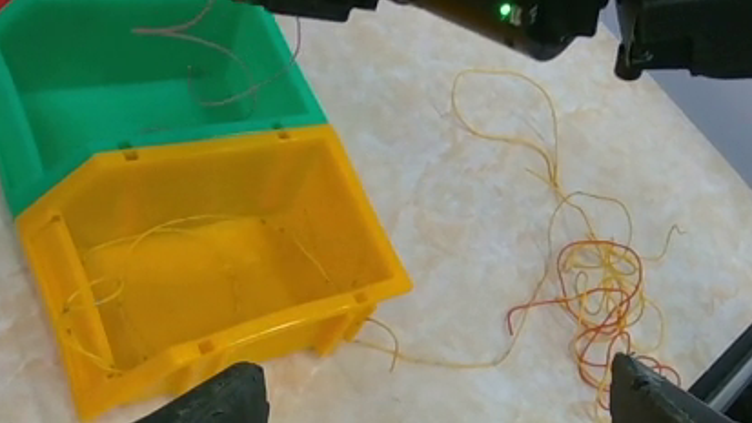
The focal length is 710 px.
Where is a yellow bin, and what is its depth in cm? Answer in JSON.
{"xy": [184, 261], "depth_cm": 44.0}
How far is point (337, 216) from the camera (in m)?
0.439
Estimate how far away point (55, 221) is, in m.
0.370
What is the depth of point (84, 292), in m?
0.361
